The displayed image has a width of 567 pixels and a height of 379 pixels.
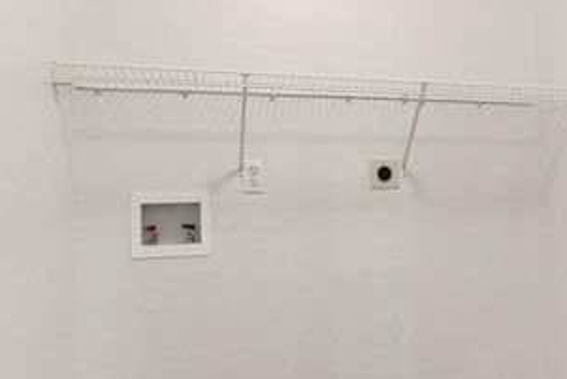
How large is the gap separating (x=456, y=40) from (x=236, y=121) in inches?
37.9

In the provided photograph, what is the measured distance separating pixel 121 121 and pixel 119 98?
78 mm

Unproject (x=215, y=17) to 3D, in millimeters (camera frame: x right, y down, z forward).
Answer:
(-228, -631, 2023)

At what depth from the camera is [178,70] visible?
171 cm

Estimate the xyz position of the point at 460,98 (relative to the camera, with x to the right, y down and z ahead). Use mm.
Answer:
(696, -355, 1966)

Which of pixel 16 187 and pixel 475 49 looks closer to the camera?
pixel 16 187

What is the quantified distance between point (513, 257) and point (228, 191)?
120cm

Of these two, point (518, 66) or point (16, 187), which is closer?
point (16, 187)

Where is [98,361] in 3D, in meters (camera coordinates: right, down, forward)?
(-0.61, 0.59, 1.99)

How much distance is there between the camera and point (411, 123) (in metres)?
2.07

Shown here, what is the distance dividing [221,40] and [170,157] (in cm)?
47

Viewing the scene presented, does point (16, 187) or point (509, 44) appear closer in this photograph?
point (16, 187)

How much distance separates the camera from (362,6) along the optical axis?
2063 mm

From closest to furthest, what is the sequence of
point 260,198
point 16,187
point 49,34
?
1. point 16,187
2. point 49,34
3. point 260,198

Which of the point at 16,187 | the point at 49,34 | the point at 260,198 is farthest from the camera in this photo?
the point at 260,198

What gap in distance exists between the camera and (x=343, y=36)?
2.06 m

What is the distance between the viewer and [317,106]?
2033 mm

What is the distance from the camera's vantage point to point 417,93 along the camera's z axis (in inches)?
78.2

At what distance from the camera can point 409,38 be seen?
2.08 m

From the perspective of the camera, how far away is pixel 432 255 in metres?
2.08

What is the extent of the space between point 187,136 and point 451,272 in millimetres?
1152

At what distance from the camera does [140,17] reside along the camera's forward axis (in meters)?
2.01

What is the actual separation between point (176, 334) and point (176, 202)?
0.47 m
